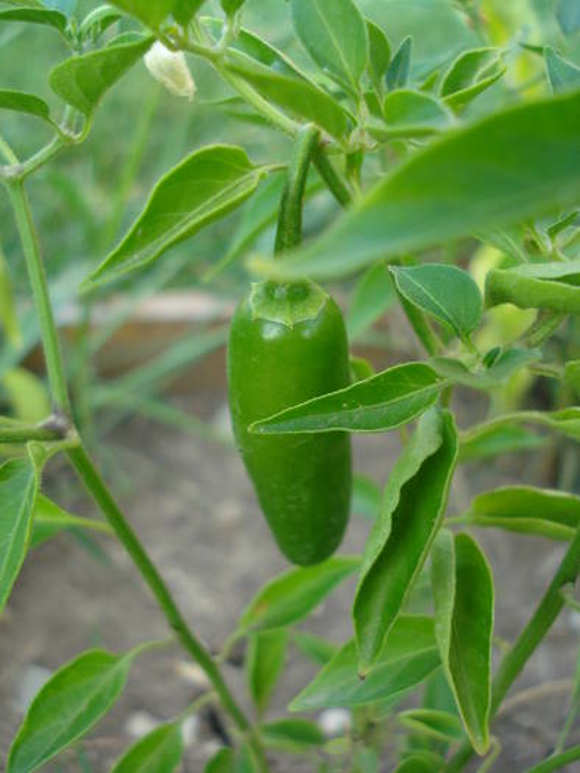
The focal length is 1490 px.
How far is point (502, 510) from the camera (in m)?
0.39
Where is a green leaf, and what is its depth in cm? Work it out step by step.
Position in the image: (404, 530)
Edge pixels: (359, 669), (445, 413)
Apparent size = √((445 - 359)² + (669 - 413)²) = 270 px
True size ≈ 5.9 cm
Distance from the camera = focal length × true size / apparent size = 1490 × 5.9 / 270 = 32.6 cm
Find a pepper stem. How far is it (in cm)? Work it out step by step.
Position in the image: (296, 190)
Edge pixels: (281, 252), (309, 124)
Apparent size = √((309 - 281)² + (252 - 124)²) = 131 px
True size ≈ 2.9 cm
Distance from the camera = focal length × true size / apparent size = 1490 × 2.9 / 131 = 33.0 cm
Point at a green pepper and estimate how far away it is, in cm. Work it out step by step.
Position in the image: (276, 382)
Edge pixels: (278, 284), (308, 561)
Apparent size = √((308 - 278)² + (561 - 284)²) = 279 px
True size ≈ 6.4 cm
Distance from the camera = focal length × true size / apparent size = 1490 × 6.4 / 279 = 34.2 cm
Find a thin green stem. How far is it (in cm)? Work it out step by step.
Position in the image: (162, 594)
Edge pixels: (71, 449), (265, 770)
Apparent size = √((265 - 71)² + (770 - 449)²) = 375 px
True size ≈ 9.7 cm
Distance from the camera = focal length × true size / apparent size = 1490 × 9.7 / 375 = 38.5 cm
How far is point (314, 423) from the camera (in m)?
0.31
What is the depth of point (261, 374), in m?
0.34
